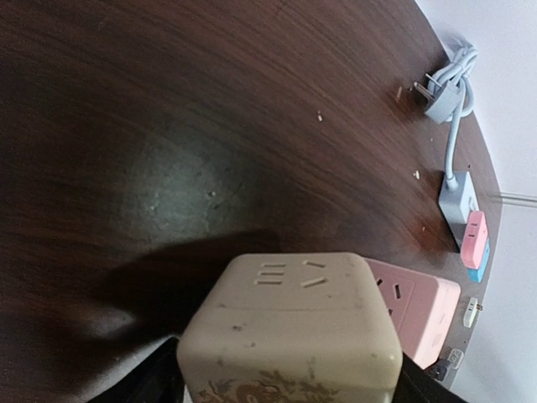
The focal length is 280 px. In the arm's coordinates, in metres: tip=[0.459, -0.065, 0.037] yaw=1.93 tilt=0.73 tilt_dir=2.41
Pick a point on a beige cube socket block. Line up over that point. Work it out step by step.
Beige cube socket block: pixel (289, 327)
Where the gripper would land: (232, 321)
Error right in the picture: about -0.014 m (as if seen from straight overhead; perspective puts the point's pixel right of the landing spot)
Error up in the picture: about 0.028 m (as if seen from straight overhead; perspective puts the point's pixel below the landing spot)
Picture right, in the arm's axes = (cos(yaw), sin(yaw)) = (cos(1.93), sin(1.93)) = (-0.352, 0.936)
Picture up, in the arm's axes = (-sin(yaw), cos(yaw)) = (-0.936, -0.352)
Move = error right * picture right + error up * picture up = -0.014 * (-0.352, 0.936) + 0.028 * (-0.936, -0.352) = (-0.021, -0.023) m
Goal = tip + move = (0.459, -0.065) + (-0.021, -0.023) = (0.438, -0.088) m
Distance to move = sqrt((-0.021)^2 + (-0.023)^2) = 0.031 m
Lined up before moving (within 0.02 m)? 0.031 >= 0.02, so no
